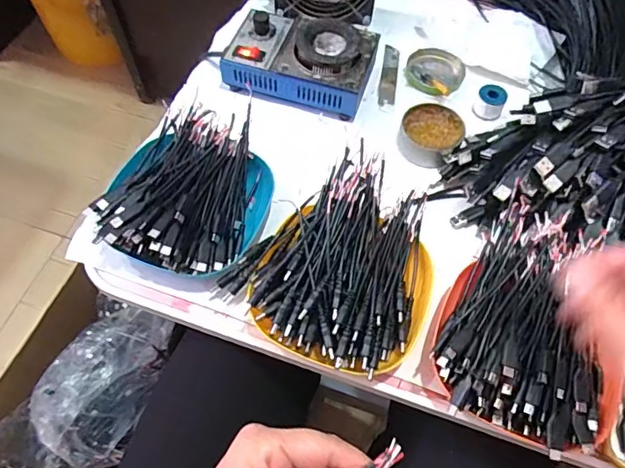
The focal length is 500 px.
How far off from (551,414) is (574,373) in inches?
1.48

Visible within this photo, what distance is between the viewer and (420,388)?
1.300ft

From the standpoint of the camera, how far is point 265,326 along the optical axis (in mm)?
390

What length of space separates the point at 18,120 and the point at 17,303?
585 millimetres

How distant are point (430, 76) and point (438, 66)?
2.0cm

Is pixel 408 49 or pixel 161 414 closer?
pixel 161 414

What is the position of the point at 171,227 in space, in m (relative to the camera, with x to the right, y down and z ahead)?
(-0.114, -0.005, 0.404)

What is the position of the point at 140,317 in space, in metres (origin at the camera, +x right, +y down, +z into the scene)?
(-0.220, 0.107, 0.644)

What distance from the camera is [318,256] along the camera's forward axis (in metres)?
0.399

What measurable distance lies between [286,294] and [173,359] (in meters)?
0.159

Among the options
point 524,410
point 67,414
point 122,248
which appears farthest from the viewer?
point 67,414

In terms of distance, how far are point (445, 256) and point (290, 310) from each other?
0.156 metres

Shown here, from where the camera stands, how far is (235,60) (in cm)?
52.3

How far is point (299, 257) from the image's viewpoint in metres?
0.401

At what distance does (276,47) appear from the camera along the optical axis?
0.536 meters

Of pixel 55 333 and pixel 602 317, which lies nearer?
pixel 602 317

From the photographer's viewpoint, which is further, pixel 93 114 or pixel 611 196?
pixel 93 114

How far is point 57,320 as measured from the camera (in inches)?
28.32

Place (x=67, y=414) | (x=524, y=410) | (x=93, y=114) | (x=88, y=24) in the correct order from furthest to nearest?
1. (x=93, y=114)
2. (x=88, y=24)
3. (x=67, y=414)
4. (x=524, y=410)

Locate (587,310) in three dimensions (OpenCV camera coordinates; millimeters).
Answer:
(158, 44, 288)

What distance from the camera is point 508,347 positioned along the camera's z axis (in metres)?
0.347

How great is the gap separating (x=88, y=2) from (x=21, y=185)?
1.673ft

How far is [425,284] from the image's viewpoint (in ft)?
1.373
